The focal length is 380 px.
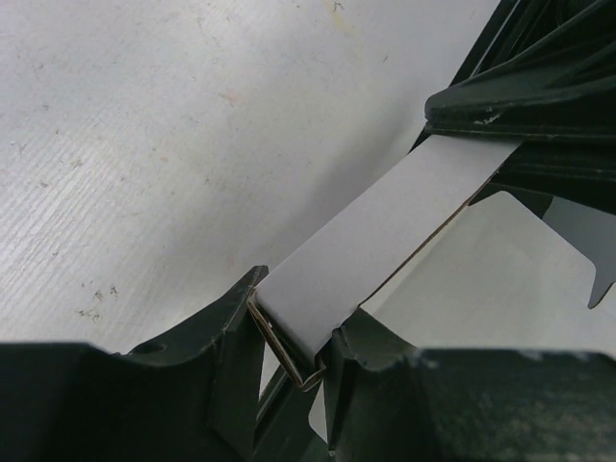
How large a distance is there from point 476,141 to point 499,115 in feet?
0.03

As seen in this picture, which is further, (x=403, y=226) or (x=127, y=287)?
(x=127, y=287)

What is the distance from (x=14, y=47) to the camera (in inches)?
7.28

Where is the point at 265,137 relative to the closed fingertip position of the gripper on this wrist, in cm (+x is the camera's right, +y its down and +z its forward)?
(-2.1, -7.9, 9.0)

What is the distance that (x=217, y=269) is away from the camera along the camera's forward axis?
0.23 m

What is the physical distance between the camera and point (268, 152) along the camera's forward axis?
0.791 feet

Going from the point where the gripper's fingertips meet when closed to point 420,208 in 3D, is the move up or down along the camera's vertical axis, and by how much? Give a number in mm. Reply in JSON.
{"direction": "up", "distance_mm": 25}

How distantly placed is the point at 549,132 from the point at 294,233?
0.538 ft

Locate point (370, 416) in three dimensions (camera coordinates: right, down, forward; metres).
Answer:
(0.009, 0.025, 0.052)

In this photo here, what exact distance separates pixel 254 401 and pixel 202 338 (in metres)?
0.05

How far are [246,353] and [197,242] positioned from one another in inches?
5.34

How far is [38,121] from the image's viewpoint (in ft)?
0.62

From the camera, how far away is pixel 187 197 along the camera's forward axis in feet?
0.73

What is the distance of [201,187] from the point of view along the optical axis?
0.23 meters

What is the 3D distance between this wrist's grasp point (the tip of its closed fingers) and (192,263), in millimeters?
99

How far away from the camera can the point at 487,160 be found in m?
0.12

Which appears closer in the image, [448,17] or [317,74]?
[317,74]

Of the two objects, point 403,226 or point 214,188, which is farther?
point 214,188

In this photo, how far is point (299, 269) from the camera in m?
0.10

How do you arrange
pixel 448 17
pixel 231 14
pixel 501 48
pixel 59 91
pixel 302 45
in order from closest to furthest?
pixel 59 91 → pixel 231 14 → pixel 302 45 → pixel 448 17 → pixel 501 48

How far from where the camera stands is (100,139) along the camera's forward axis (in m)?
0.20

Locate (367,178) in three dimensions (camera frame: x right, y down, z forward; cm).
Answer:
(4.4, -4.1, 27.3)

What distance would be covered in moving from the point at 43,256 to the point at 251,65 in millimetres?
160

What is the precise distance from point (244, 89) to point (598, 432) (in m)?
0.24

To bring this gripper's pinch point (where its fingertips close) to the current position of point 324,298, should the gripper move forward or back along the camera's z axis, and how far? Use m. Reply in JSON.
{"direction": "back", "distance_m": 0.049}

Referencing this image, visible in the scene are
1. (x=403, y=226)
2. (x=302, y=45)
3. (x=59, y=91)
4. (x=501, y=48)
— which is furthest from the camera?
(x=501, y=48)

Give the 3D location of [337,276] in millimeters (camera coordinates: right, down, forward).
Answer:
(9, 11, 103)
